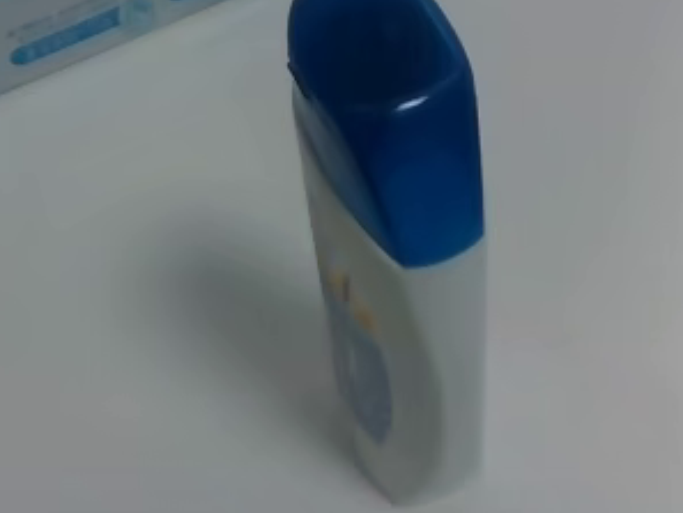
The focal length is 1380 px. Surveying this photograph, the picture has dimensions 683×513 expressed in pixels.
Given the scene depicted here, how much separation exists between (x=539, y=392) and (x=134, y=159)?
155 millimetres

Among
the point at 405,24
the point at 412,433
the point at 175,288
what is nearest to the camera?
the point at 405,24

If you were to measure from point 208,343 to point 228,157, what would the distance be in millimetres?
72

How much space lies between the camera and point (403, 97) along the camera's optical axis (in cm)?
24.5

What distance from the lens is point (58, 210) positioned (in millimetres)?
439

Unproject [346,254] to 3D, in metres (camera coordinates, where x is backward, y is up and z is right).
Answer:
(-0.290, 0.000, 0.001)

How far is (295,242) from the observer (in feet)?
1.385

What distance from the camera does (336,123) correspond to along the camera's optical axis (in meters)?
0.249

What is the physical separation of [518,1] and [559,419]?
0.167 metres

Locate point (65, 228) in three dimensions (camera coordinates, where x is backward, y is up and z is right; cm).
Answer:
(-43.3, 0.9, -8.6)

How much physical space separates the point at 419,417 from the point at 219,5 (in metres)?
0.214

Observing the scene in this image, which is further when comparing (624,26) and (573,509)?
(624,26)

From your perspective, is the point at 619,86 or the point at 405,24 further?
the point at 619,86

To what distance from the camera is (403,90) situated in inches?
9.66

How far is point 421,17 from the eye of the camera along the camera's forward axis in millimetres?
256

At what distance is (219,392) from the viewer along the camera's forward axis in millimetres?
392

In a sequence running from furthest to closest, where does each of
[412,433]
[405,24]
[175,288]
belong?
[175,288]
[412,433]
[405,24]

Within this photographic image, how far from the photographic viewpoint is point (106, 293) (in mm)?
417

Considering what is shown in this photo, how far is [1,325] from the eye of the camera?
413mm

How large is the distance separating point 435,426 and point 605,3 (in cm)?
20.5

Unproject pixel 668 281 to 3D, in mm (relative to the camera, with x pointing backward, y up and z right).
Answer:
(-401, -7, 95)

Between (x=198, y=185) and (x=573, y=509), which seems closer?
(x=573, y=509)

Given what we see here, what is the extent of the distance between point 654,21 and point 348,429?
18.4 centimetres
